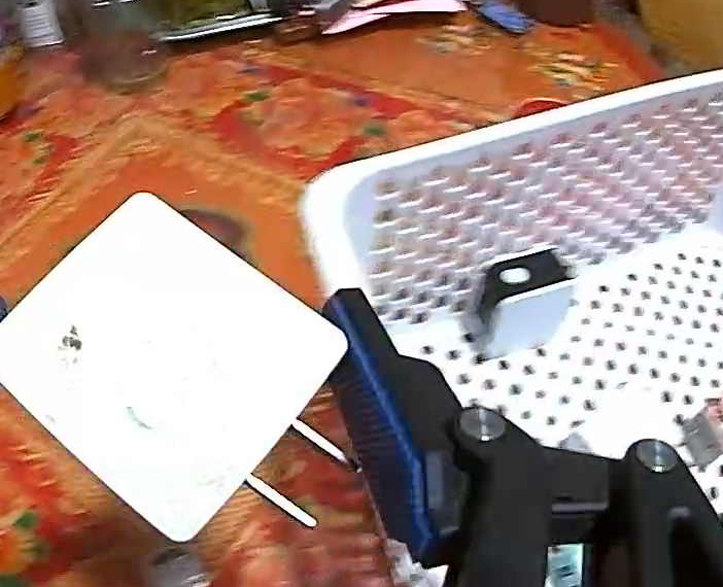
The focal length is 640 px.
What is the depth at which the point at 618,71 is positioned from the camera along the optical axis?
52.3 centimetres

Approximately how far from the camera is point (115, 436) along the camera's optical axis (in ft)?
0.304

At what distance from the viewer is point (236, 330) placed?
107 millimetres

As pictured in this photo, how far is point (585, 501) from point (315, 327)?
0.056 meters

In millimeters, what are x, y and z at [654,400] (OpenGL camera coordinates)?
(160, -65, -314)

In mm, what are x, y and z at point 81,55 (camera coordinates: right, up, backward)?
(-260, 222, -522)

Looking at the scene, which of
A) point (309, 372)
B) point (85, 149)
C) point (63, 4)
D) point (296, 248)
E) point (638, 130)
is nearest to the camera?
point (309, 372)

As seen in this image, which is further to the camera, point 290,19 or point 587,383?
point 290,19

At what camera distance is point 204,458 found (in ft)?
0.317

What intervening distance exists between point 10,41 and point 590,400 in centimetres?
53.9

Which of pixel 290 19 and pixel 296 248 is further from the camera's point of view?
pixel 290 19

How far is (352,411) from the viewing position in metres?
0.106

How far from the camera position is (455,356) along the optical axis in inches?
13.37

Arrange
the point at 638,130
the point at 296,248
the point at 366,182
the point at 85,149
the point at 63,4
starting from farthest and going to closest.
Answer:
the point at 63,4 > the point at 85,149 > the point at 296,248 > the point at 638,130 > the point at 366,182

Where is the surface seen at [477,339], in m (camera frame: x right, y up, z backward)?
(0.062, -0.026, -0.334)

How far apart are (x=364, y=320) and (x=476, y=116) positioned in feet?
1.314

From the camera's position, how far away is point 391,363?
0.339ft

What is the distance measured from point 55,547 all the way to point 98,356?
231mm

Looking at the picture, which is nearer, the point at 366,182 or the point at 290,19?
the point at 366,182

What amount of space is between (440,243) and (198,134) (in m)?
0.244

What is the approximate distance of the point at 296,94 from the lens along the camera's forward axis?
49.1 centimetres

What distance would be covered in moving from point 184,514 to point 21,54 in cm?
59.2

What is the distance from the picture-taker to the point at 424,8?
1.775 ft
